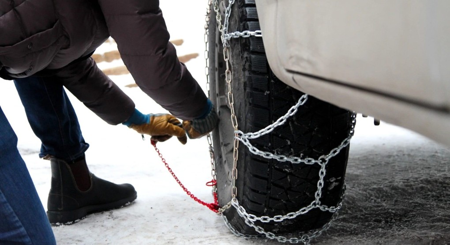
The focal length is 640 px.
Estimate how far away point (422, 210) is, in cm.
189.7
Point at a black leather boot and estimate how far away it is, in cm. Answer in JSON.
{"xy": [82, 193], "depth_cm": 209.0}
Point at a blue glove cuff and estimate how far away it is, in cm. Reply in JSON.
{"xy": [137, 118], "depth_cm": 211.8}
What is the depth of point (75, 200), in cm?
207.1
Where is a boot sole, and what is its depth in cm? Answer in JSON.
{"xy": [85, 211], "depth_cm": 209.2}
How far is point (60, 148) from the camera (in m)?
2.055
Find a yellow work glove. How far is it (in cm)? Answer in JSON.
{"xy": [162, 128], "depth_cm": 214.0}
